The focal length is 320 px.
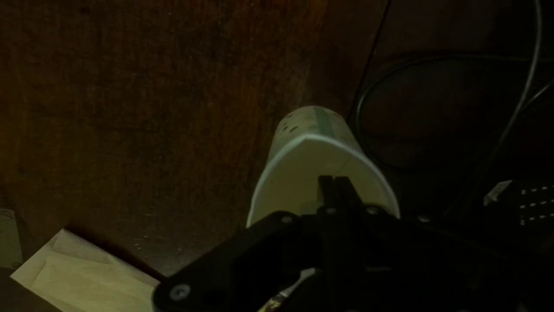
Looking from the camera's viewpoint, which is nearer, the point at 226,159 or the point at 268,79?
the point at 268,79

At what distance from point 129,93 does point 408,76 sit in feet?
0.671

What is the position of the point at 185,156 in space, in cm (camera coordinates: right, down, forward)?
(-7.6, -0.1, 25.8)

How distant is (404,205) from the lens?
11.02 inches

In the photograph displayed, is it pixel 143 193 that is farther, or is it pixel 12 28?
pixel 143 193

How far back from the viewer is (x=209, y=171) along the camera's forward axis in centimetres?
26.4

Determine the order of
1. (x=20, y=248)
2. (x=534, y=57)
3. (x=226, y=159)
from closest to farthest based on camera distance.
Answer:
(x=534, y=57) → (x=226, y=159) → (x=20, y=248)

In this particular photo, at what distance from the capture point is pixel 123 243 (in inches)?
11.94

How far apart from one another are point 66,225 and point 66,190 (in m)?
0.041

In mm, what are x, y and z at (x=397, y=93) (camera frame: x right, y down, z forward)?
(87, -48, 235)

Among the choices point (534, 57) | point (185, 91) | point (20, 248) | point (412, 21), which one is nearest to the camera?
point (534, 57)

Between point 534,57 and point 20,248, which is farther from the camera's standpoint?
point 20,248

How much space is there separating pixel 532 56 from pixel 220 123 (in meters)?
0.199

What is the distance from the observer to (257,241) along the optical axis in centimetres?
10.6

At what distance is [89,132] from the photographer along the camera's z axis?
250 mm

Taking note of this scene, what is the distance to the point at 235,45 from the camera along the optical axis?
218 millimetres

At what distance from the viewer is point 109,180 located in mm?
270

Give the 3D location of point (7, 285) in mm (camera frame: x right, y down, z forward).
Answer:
(-285, 134, 334)

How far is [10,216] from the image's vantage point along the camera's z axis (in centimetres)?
29.1

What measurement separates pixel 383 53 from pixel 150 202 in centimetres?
22.4

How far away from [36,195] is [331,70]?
0.897ft

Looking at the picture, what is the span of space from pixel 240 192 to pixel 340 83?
12.2 cm

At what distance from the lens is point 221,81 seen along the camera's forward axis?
0.753 ft
